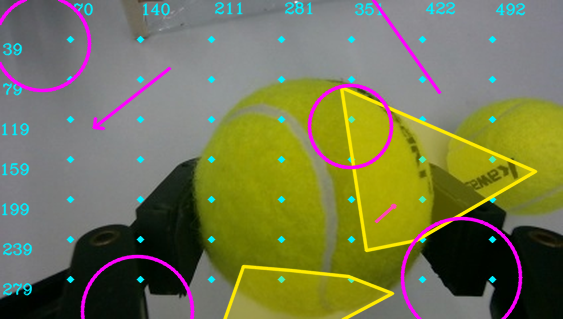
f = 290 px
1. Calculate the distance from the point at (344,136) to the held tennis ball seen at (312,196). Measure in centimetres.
1.5
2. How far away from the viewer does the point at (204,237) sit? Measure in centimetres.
7.5
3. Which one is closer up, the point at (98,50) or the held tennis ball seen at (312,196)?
held tennis ball seen at (312,196)
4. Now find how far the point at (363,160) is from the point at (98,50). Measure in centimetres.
21.7
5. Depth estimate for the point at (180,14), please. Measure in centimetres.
21.6
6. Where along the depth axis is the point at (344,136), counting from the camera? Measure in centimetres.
6.2
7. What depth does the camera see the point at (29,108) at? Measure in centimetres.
18.7
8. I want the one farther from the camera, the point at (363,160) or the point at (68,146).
point at (68,146)
